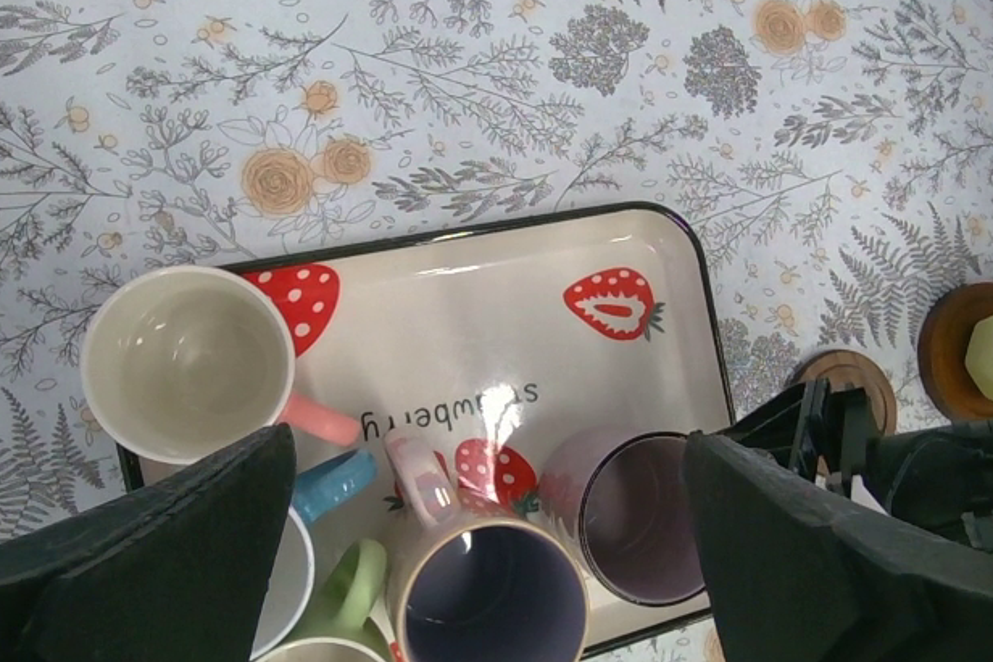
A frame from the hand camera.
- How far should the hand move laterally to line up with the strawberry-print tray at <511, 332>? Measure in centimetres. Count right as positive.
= 1.0
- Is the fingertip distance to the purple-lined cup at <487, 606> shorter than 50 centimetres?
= Yes
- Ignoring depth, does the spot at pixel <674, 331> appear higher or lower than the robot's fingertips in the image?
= Higher
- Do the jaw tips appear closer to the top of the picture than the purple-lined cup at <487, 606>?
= Yes
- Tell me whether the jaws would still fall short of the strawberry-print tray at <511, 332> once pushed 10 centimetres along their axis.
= Yes
